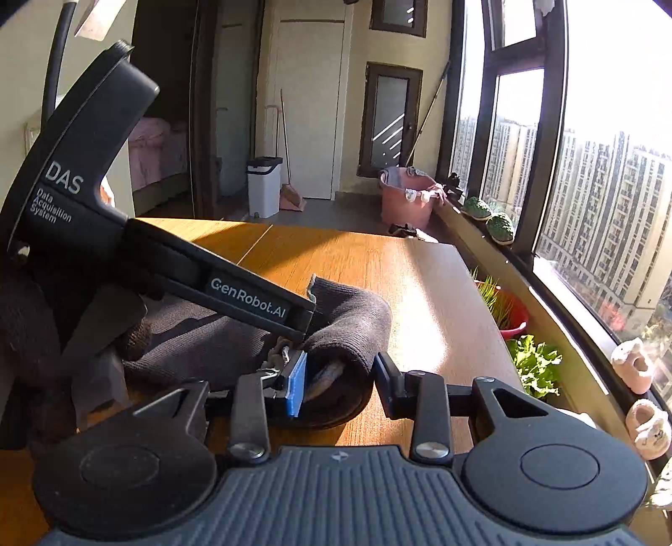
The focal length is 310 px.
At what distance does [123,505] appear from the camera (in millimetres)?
33

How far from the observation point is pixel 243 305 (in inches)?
4.30

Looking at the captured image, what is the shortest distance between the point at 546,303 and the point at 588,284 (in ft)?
0.634

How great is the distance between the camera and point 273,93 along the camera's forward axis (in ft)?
6.866

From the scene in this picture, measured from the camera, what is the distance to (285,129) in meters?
2.233

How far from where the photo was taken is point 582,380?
669mm

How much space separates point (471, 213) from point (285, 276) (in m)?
1.603

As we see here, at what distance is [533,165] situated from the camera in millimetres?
1063

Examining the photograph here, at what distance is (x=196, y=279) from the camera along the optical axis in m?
0.095

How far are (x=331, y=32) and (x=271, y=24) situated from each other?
48.7 cm

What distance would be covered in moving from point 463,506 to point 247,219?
2099 millimetres

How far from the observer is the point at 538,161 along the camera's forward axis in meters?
1.035

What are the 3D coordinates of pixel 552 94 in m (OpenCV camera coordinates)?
(0.853, -0.769, 0.879)

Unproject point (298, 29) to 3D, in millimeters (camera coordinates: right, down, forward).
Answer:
(-334, -1978, 1824)

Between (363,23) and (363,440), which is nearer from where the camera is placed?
(363,440)

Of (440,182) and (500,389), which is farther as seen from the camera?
(440,182)

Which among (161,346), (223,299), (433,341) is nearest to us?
(223,299)

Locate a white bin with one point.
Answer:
[264, 185]
